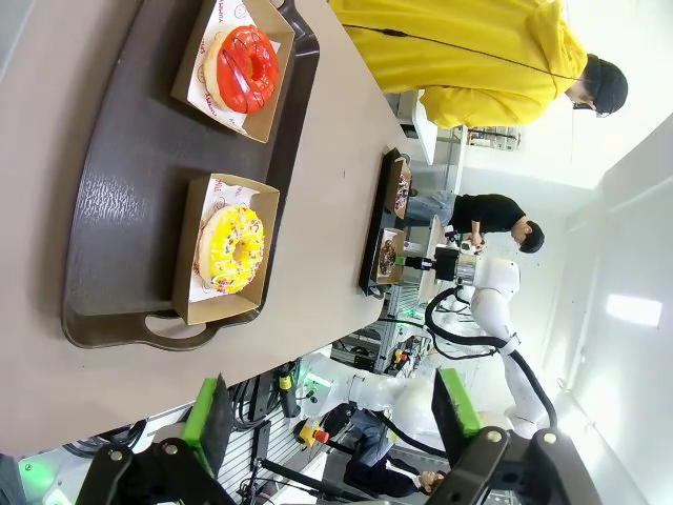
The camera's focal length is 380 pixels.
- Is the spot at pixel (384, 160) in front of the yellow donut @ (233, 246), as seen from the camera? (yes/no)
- No
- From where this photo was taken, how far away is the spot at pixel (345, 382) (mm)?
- About 1105 mm
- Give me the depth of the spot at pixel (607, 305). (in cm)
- About 308.7 cm
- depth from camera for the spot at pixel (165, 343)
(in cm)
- About 31.8 cm
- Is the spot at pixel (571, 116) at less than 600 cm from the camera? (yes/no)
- Yes
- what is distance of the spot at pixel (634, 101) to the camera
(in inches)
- About 109.9 in
